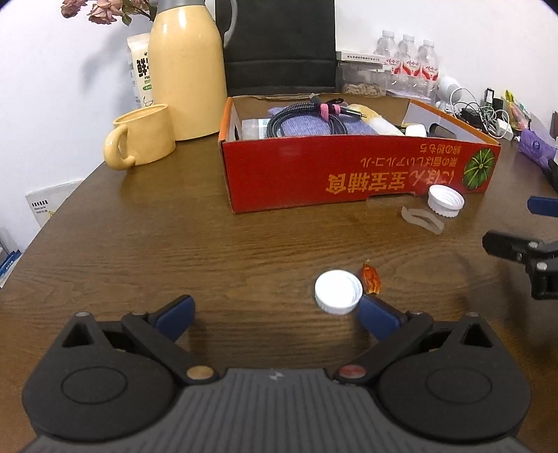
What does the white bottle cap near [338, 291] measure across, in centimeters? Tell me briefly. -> 3.0 centimeters or so.
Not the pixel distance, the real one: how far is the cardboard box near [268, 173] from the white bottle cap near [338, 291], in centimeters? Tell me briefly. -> Just about 11.2 centimeters.
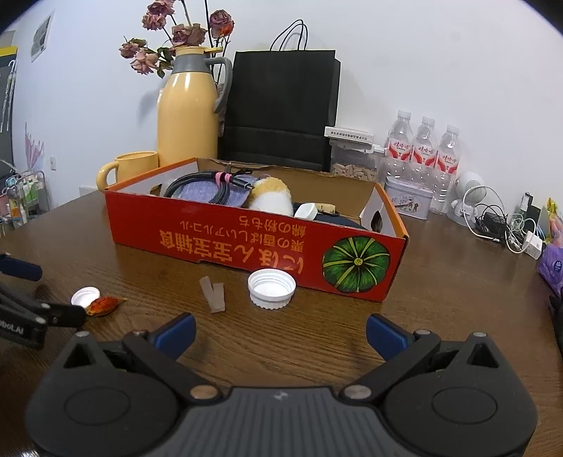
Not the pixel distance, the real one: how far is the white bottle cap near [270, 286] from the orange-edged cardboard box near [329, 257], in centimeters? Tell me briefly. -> Just about 5.6 centimeters.
